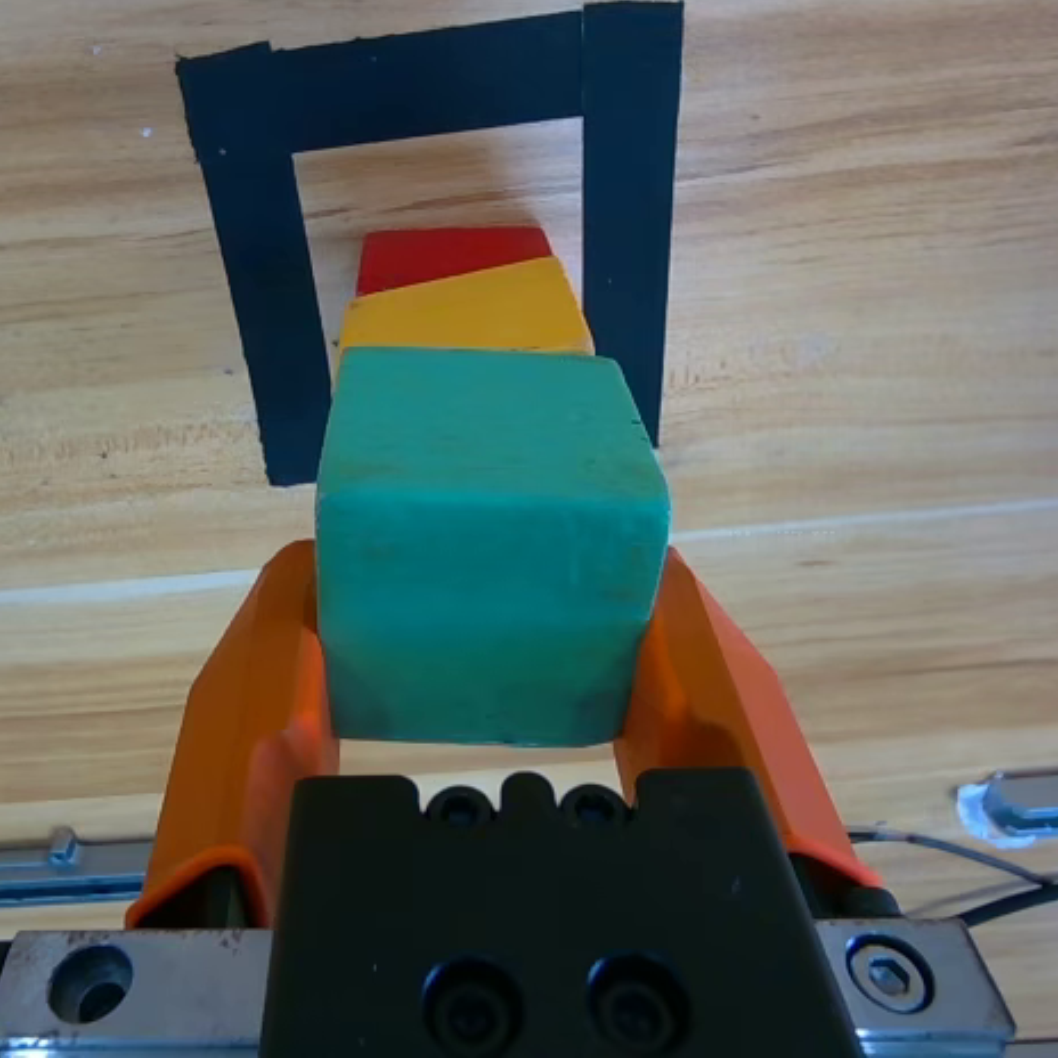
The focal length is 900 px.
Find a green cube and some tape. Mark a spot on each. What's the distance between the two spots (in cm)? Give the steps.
Green cube: pixel (486, 546), depth: about 10.2 cm
Tape: pixel (256, 306), depth: about 21.1 cm
Difference in the image plane: about 6.9 cm
Depth difference = 21.1 - 10.2 = 10.9 cm
Total distance = sqrt(difference in the image plane^2 + depth difference^2) = sqrt(6.9^2 + 10.9^2) = 12.9 cm
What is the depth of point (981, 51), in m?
0.181
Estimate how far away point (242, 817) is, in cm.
8.8
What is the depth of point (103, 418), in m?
0.228
